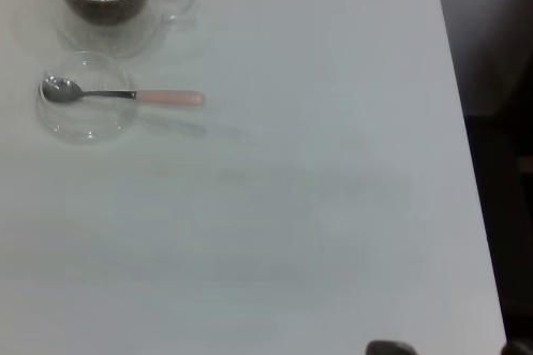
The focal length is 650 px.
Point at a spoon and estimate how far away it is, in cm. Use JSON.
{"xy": [60, 90], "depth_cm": 55.6}
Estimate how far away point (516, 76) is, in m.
0.881
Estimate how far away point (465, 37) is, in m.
0.886
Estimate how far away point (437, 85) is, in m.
0.583
